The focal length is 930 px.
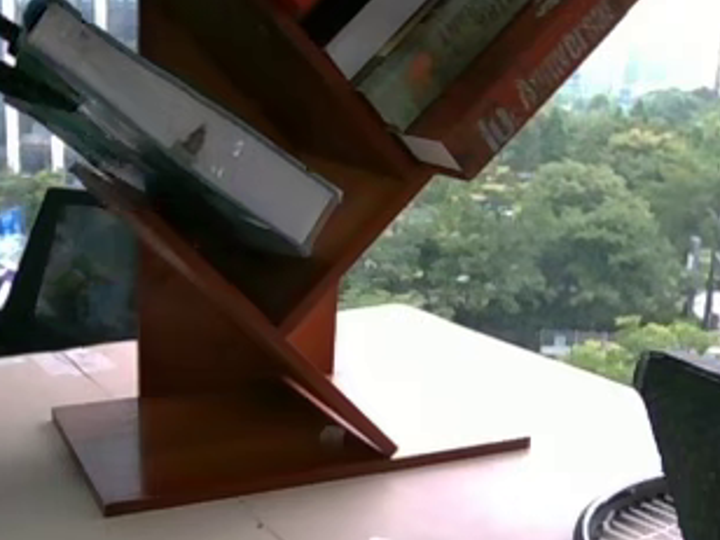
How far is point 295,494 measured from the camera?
530mm

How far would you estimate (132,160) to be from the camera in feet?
1.57

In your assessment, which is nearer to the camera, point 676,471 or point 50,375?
point 676,471

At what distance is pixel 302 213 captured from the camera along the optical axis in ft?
1.49

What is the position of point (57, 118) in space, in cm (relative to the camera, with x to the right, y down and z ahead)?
(-15.9, -8.0, 46.9)

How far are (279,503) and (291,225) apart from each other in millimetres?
167

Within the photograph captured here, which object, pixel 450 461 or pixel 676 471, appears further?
pixel 450 461

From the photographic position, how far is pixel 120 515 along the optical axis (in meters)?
0.49

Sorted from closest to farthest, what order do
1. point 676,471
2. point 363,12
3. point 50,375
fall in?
point 676,471 → point 363,12 → point 50,375

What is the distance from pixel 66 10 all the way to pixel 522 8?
0.23 meters

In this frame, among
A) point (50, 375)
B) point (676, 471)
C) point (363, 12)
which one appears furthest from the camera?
point (50, 375)

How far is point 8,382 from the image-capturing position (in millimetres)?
685

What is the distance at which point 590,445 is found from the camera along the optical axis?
2.020 ft

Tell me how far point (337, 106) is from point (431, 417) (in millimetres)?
238

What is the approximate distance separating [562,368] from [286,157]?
398mm

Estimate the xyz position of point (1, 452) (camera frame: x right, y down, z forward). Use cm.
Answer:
(-23.0, 11.8, 56.4)

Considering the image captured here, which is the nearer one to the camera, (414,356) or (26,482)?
(26,482)

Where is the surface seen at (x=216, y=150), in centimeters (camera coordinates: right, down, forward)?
(-6.7, -5.5, 42.4)

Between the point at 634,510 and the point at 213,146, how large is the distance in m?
0.28

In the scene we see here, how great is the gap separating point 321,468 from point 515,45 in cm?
25.9

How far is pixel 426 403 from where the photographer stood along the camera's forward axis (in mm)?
666

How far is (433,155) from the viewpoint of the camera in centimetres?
49.7

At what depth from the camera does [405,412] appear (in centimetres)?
64.4
